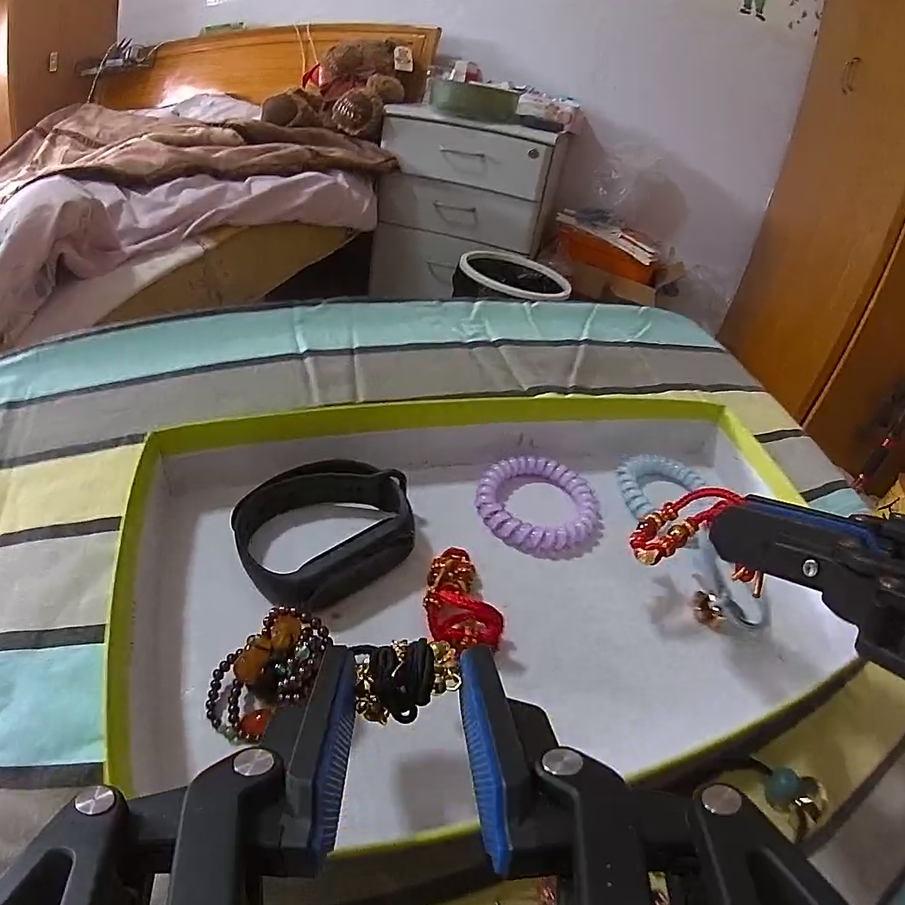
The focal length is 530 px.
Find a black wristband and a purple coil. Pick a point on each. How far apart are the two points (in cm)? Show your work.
Black wristband: pixel (361, 560), depth ≈ 17.3 cm
Purple coil: pixel (534, 540), depth ≈ 19.8 cm
Gap in the image plane ≈ 6.3 cm
Depth gap = 19.8 - 17.3 = 2.5 cm
Total distance = √(gap in the image plane² + depth gap²) = √(6.3² + 2.5²) = 6.8 cm
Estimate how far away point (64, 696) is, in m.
0.139
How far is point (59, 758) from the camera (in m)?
0.126
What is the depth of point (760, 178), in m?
1.025
